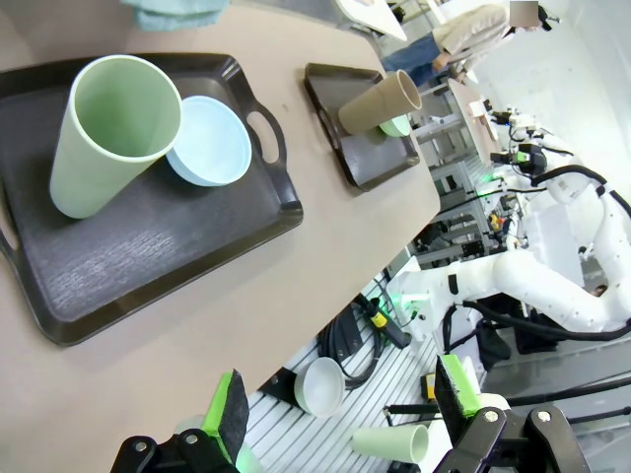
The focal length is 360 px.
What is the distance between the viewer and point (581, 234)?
11.299 feet

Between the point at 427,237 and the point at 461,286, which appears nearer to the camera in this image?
the point at 461,286

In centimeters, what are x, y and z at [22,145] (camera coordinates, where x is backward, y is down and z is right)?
(-26.5, -9.7, -29.5)

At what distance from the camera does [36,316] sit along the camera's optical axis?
236 mm

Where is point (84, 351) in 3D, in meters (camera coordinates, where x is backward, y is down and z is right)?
(-0.283, 0.105, -0.220)

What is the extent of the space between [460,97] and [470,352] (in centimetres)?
171.4

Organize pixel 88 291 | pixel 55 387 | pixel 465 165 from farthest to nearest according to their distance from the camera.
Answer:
1. pixel 465 165
2. pixel 88 291
3. pixel 55 387

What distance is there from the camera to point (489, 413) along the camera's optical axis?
0.085m

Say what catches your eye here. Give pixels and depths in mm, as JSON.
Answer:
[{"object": "table", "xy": [334, 247], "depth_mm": 613}]

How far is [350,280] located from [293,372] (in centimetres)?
20.5

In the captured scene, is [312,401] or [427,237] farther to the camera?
[427,237]

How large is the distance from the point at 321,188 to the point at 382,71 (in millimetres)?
617

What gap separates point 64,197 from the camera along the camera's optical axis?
257 millimetres

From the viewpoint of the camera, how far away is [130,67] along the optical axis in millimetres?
219

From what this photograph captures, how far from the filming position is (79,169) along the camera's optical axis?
0.685 feet

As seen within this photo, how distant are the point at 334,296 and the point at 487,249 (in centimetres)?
214.6

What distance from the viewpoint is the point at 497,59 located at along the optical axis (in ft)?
11.966

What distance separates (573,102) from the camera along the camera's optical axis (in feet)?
10.737
